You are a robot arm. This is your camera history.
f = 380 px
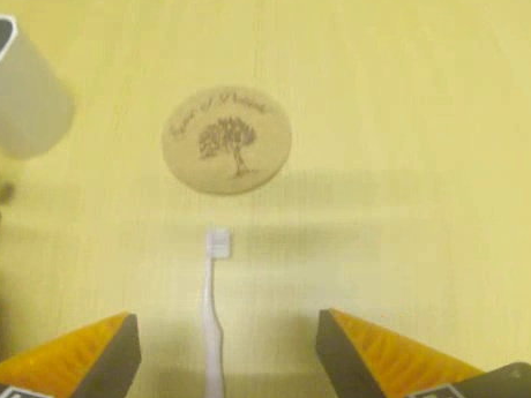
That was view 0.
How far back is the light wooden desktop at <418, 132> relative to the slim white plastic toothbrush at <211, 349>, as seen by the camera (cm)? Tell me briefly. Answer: Around 6.7 cm, I think.
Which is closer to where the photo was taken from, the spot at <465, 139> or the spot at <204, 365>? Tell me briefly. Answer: Should be the spot at <204, 365>.
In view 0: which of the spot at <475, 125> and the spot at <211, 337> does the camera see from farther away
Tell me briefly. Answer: It's the spot at <475, 125>.
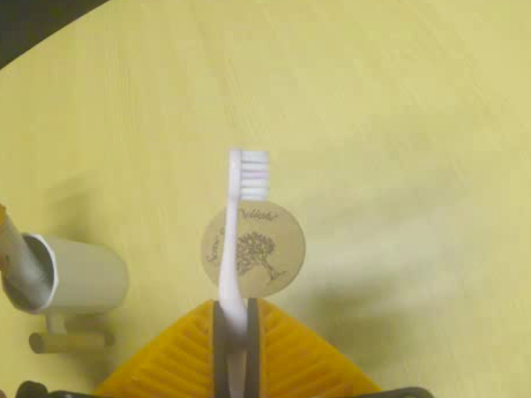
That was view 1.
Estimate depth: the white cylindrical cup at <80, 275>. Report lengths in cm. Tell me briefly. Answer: Somewhere near 29.0 cm.
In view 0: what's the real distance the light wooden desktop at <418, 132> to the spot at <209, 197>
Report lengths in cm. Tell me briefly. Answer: Roughly 16.6 cm.
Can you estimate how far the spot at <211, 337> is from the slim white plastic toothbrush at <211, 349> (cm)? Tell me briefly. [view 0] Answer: Around 0.9 cm, point to point.
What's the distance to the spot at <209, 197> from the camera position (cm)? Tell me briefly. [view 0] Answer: Roughly 25.3 cm from the viewpoint.
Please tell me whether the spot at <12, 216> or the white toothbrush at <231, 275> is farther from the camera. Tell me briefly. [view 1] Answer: Farther: the spot at <12, 216>
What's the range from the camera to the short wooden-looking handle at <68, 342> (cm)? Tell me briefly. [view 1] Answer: The short wooden-looking handle at <68, 342> sits about 28.9 cm away.
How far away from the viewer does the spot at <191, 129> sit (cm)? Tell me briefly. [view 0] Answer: That's 28.0 cm.
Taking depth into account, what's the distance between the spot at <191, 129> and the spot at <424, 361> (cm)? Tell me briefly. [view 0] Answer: It comes to 23.8 cm.
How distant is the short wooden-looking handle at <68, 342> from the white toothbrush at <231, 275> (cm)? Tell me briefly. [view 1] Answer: Roughly 23.9 cm.
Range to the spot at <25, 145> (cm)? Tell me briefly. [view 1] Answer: Looks like 47.9 cm.
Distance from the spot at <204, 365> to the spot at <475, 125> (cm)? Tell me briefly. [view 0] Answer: roughly 27.9 cm
